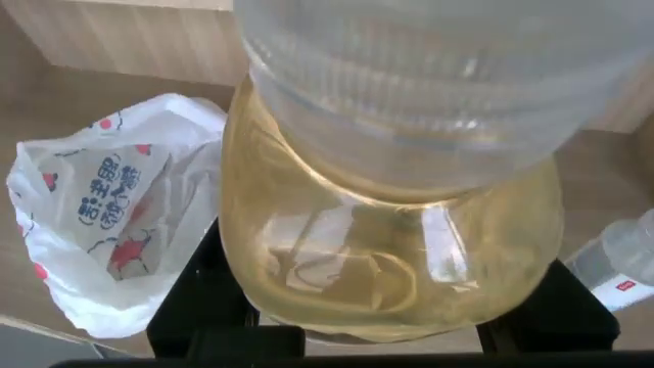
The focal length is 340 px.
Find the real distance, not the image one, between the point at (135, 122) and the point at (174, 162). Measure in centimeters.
approx. 8.4 centimeters
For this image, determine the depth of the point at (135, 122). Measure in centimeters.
approx. 45.9 centimeters
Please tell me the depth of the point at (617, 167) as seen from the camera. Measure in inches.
approx. 18.5 inches
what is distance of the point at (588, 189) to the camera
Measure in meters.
approx. 0.449 meters
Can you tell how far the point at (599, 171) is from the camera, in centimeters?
approx. 46.7 centimeters
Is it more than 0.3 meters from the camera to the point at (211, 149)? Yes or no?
yes
